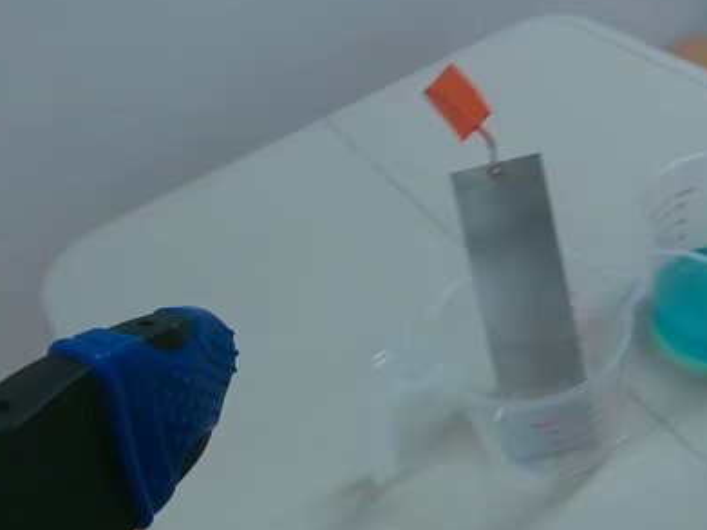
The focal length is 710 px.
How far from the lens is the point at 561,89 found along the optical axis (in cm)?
61.6

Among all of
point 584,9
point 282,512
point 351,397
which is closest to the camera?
point 282,512

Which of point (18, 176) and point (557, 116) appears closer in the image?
point (557, 116)

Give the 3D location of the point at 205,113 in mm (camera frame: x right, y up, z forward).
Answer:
(-153, 158, 787)

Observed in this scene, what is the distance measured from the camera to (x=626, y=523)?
1.044 ft

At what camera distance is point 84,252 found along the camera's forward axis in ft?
1.977

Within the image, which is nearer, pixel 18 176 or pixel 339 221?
pixel 339 221

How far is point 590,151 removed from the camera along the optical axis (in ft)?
1.778

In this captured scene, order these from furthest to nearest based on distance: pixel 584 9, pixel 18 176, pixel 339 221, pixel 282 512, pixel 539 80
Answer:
pixel 584 9 > pixel 18 176 > pixel 539 80 > pixel 339 221 > pixel 282 512

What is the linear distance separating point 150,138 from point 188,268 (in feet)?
0.883

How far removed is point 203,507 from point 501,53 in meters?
0.500

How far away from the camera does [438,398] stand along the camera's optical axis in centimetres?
40.5

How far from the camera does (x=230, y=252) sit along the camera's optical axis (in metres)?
0.558

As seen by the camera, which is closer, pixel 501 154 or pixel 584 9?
pixel 501 154

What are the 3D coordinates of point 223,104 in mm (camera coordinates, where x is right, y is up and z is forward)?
(-135, 169, 791)

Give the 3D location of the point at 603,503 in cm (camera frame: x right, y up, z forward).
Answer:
(12.2, -11.7, 33.0)

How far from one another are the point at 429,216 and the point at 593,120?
0.544 feet

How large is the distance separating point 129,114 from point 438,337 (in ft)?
1.499

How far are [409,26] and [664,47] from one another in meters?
0.454

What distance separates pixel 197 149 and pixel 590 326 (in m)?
0.520

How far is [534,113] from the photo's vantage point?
599mm

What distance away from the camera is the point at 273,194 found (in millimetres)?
603

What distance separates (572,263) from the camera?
18.09 inches
